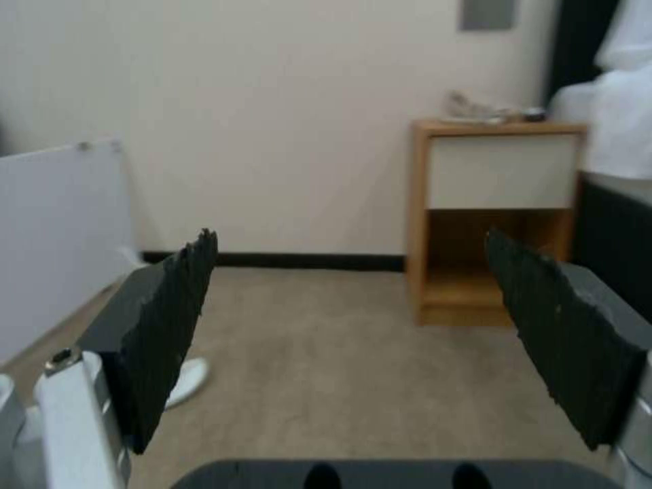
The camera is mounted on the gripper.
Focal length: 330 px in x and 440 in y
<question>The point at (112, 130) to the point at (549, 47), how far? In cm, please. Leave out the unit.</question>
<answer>155.2</answer>
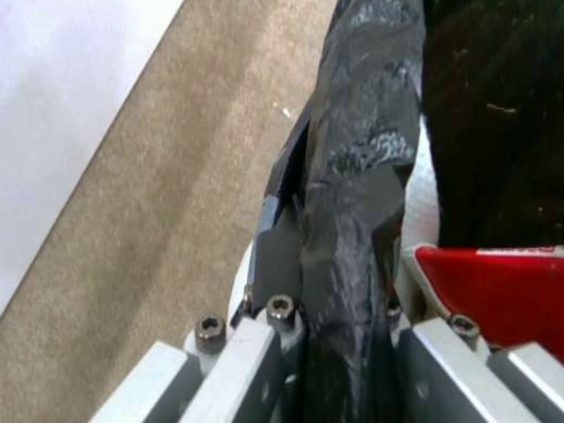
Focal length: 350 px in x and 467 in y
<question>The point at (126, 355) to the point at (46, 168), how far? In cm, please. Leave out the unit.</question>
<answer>19.0</answer>
